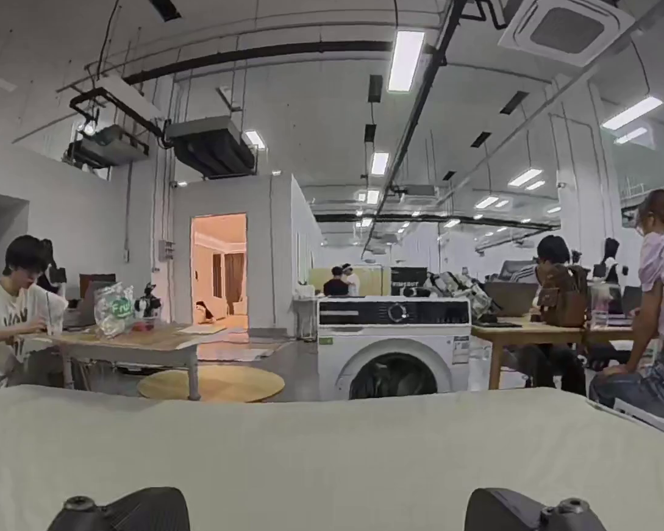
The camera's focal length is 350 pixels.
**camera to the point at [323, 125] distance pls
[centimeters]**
787.0 centimeters.

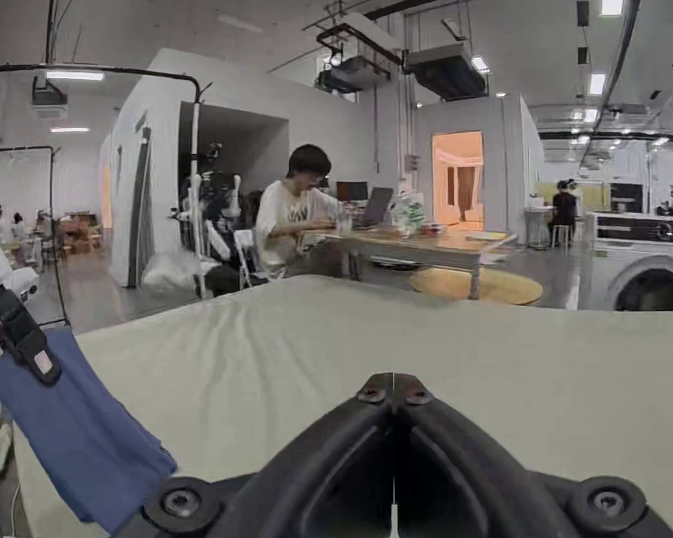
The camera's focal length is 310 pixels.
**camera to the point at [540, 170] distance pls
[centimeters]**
586.9 centimeters.

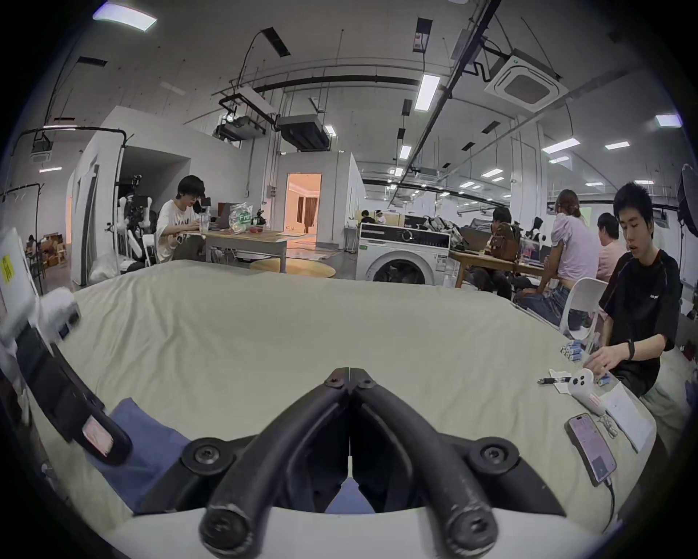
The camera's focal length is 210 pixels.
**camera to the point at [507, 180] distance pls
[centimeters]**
529.3 centimeters.

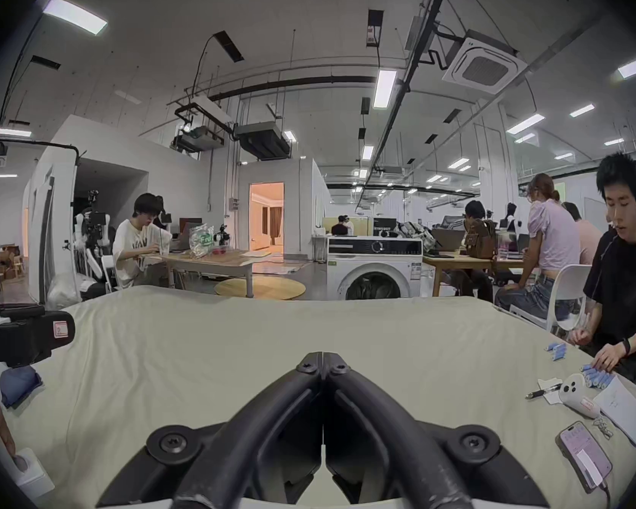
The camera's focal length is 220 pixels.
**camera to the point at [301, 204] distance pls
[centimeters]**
619.1 centimeters.

